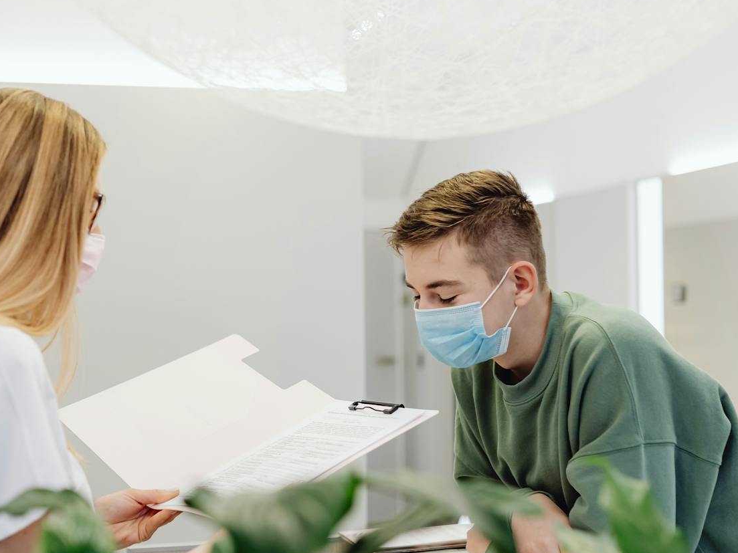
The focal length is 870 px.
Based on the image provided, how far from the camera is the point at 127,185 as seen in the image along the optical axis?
235cm

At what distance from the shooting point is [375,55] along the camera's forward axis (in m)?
0.93

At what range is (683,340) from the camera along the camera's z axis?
103 inches

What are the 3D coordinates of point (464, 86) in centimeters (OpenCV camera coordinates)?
(10, -21, 97)

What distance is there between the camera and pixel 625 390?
1.16 m

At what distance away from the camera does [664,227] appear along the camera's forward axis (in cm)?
270

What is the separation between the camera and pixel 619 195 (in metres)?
2.82

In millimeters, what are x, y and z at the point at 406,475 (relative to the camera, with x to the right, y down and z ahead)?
(18, 95, 410)

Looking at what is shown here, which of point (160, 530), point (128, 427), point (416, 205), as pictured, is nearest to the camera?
point (128, 427)

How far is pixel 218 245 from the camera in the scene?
7.86ft

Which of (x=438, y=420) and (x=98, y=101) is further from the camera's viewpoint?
(x=438, y=420)

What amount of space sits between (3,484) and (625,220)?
2.35m

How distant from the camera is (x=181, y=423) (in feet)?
3.90

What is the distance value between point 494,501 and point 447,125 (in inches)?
27.1

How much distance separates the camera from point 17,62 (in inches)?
93.4

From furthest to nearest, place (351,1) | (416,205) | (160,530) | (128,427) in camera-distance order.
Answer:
(160,530) > (416,205) > (128,427) > (351,1)

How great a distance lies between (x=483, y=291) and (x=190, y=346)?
122cm

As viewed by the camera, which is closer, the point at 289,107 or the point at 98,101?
the point at 289,107

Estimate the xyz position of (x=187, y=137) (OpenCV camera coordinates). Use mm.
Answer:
(-503, -382, 2394)

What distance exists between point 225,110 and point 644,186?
1307 millimetres

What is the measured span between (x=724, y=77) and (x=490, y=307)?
4.84 ft

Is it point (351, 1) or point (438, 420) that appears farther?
point (438, 420)

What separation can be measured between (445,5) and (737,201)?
5.94ft
